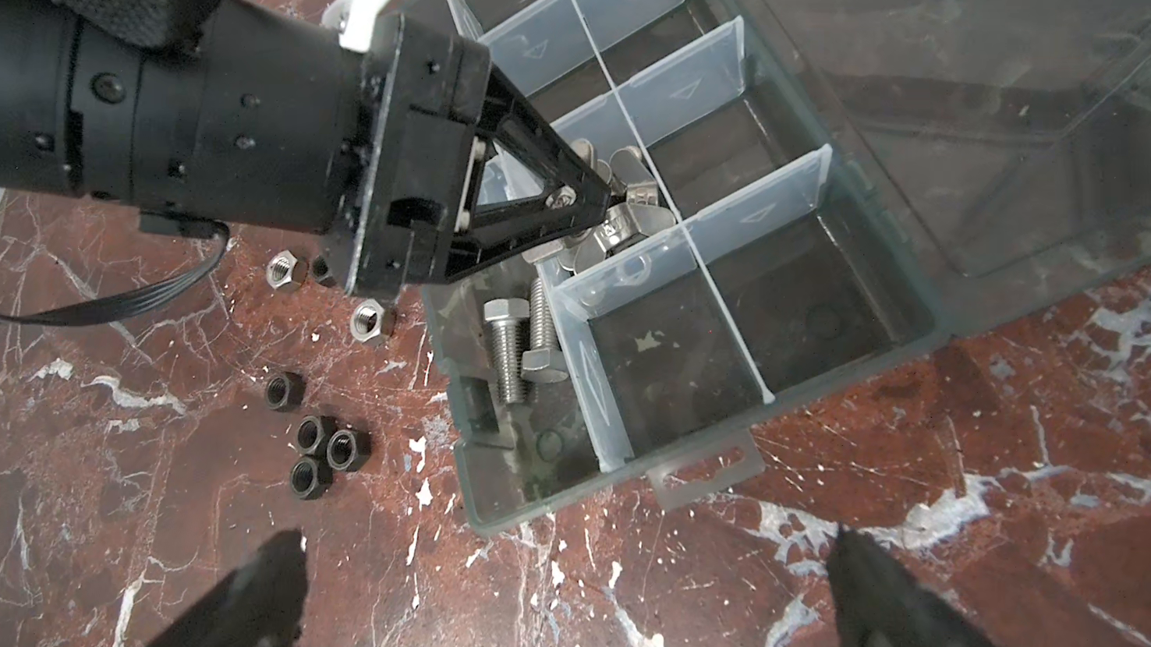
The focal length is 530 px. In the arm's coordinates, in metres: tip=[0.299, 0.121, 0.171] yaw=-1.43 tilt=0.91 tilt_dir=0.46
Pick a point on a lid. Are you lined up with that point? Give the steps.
Lid: at (1007, 27)
Going straight down, the gripper lands at: (692, 510)
Gap right in the image: about 0.167 m
Gap up in the image: about 0.197 m
Image right, in the arm's axes = (cos(yaw), sin(yaw)) = (cos(-1.43), sin(-1.43)) = (0.140, -0.990)
Image up, in the arm's axes = (-sin(yaw), cos(yaw)) = (0.990, 0.140)
Move = gap right * image right + gap up * image up = 0.167 * (0.140, -0.990) + 0.197 * (0.990, 0.140) = (0.218, -0.138) m
Goal = tip + move = (0.299, 0.121) + (0.218, -0.138) = (0.517, -0.017) m
Distance to move = sqrt(0.218^2 + (-0.138)^2) = 0.258 m
Lined up (within 0.02 m)? 0.258 >= 0.02, so no
